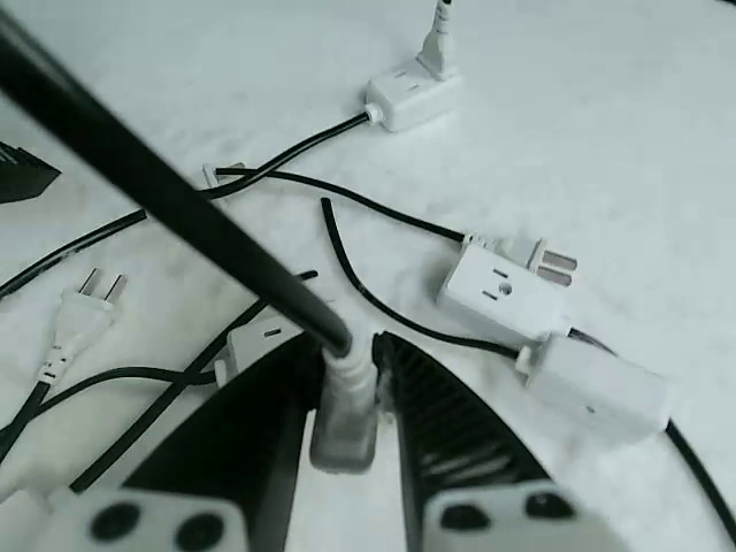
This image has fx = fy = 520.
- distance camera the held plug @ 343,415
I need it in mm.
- Approximately 119 mm.
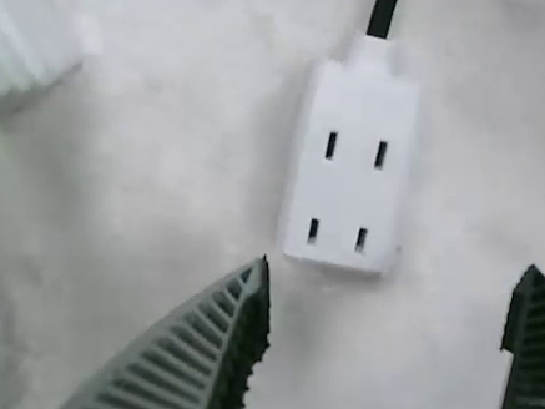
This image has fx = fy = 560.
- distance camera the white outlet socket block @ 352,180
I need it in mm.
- Approximately 149 mm.
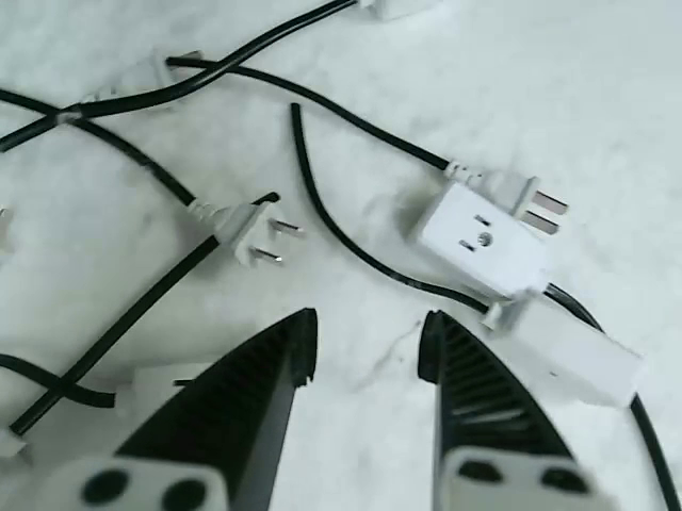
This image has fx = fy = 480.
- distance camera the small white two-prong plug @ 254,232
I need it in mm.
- Approximately 185 mm.
